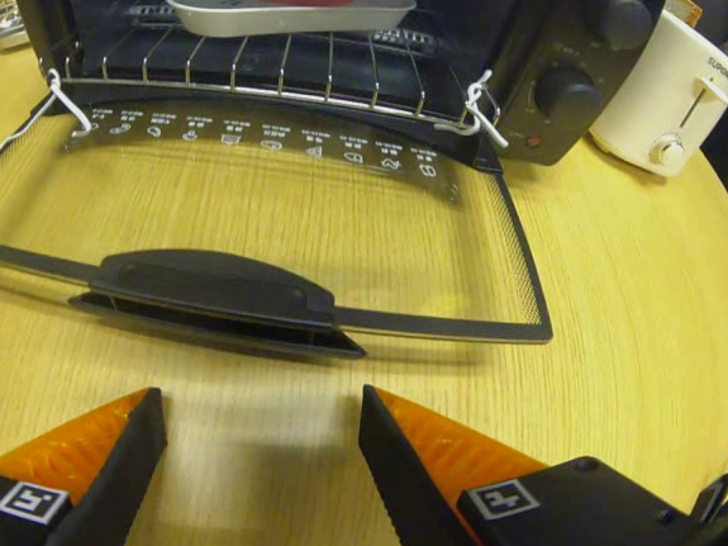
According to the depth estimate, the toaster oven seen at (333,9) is 18.4 cm from the camera.
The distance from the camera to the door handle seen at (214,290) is 12.2 cm.
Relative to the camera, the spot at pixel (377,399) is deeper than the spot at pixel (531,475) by 5.6 cm.
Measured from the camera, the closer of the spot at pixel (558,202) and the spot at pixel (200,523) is the spot at pixel (200,523).
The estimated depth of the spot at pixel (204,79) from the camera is 18.0 cm.
